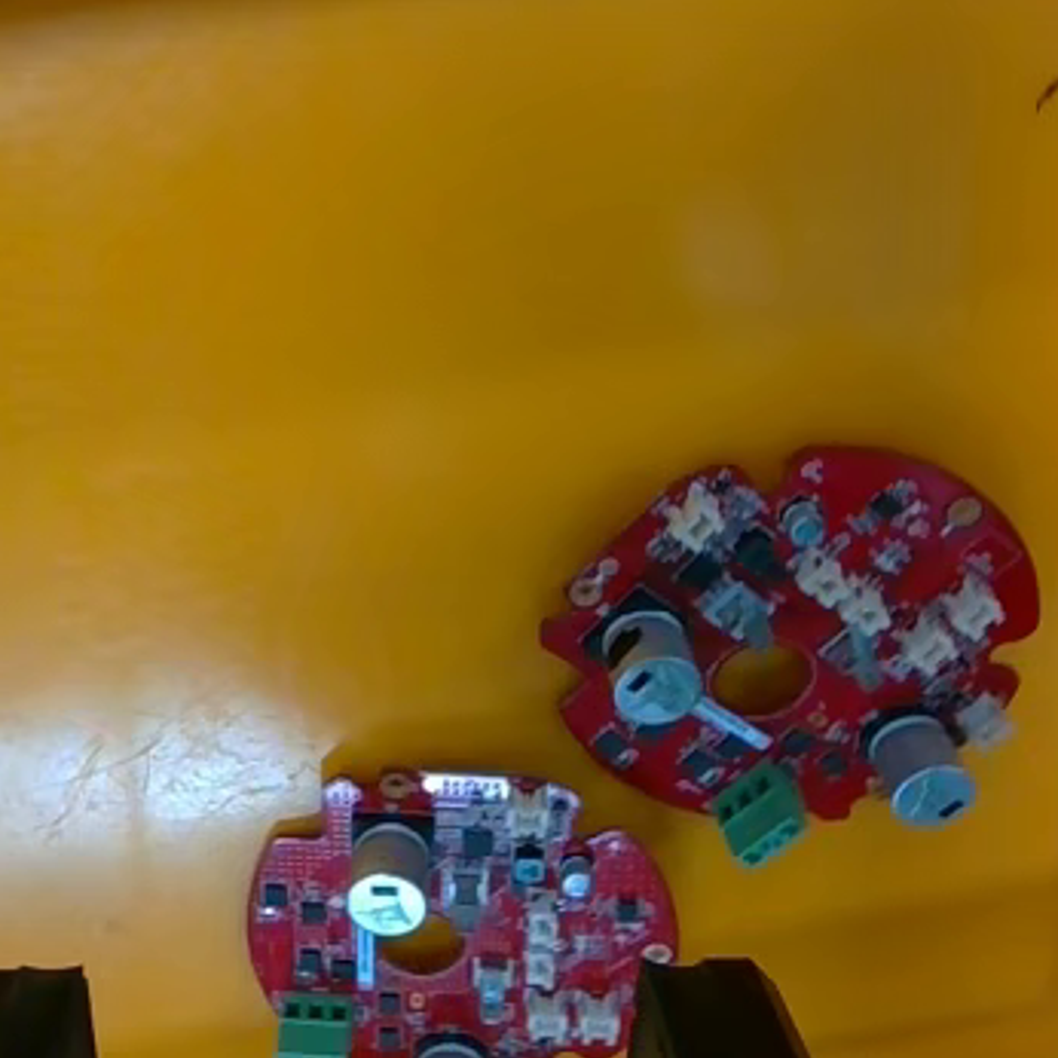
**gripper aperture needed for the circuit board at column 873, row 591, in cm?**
Approx. 9.1 centimeters

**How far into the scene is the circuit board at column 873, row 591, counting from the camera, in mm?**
Approx. 222 millimeters

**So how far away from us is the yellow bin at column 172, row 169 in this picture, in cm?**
Approx. 19.6 centimeters

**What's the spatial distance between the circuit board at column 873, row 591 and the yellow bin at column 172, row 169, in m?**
Approx. 0.147 meters

